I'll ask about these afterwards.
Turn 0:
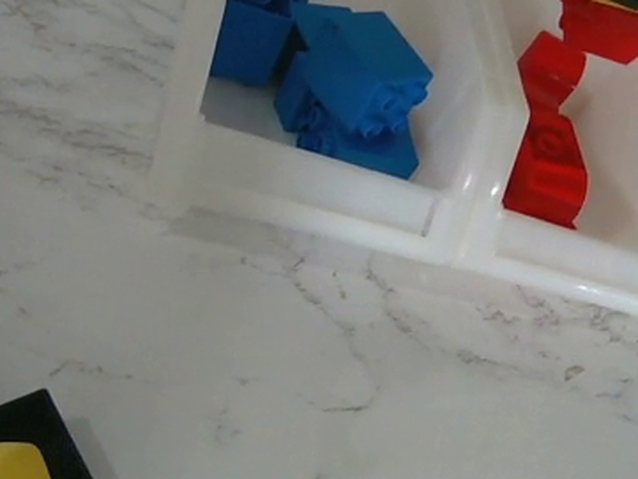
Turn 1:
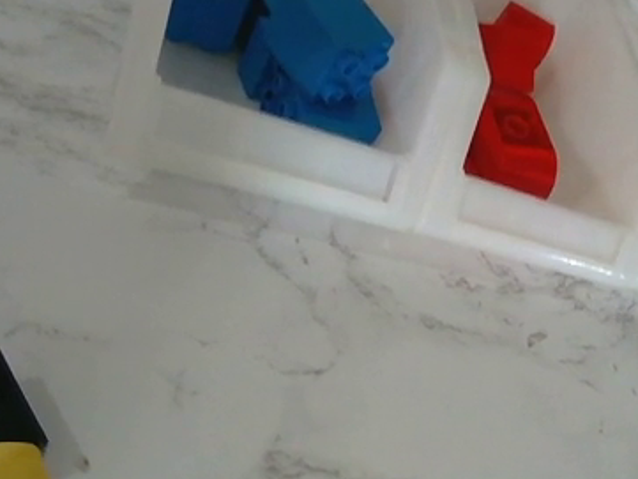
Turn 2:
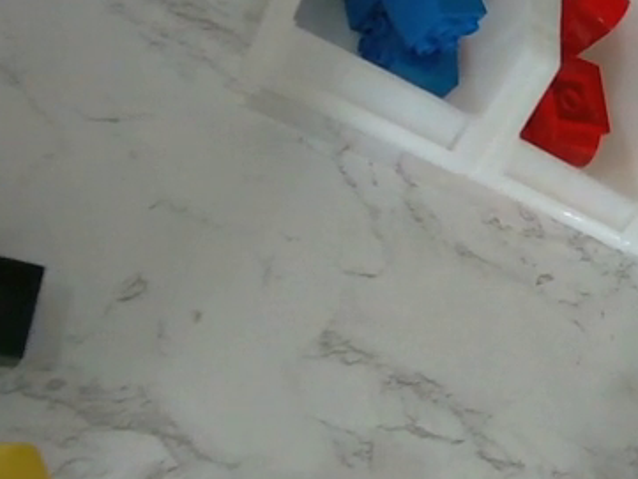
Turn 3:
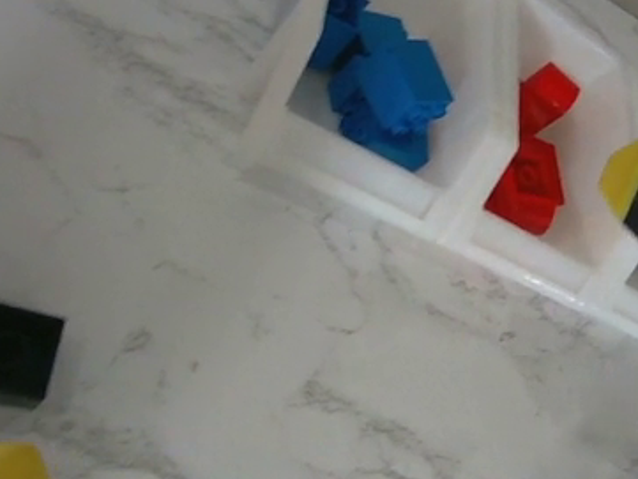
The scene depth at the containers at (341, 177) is 35 centimetres.
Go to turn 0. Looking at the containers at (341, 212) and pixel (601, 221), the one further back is pixel (601, 221).
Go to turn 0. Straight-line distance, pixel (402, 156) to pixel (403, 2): 11 centimetres.
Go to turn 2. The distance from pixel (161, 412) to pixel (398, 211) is 15 centimetres.
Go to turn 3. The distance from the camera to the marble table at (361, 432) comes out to 34 centimetres.
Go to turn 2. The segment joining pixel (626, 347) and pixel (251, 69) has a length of 27 centimetres.
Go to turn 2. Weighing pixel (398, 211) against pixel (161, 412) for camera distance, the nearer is pixel (161, 412).
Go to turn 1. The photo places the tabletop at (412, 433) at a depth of 26 centimetres.
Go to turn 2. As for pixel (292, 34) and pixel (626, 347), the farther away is pixel (626, 347).
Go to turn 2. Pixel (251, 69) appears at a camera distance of 30 centimetres.
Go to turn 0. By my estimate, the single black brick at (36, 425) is 19 centimetres from the camera.
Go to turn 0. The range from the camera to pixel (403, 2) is 36 centimetres.
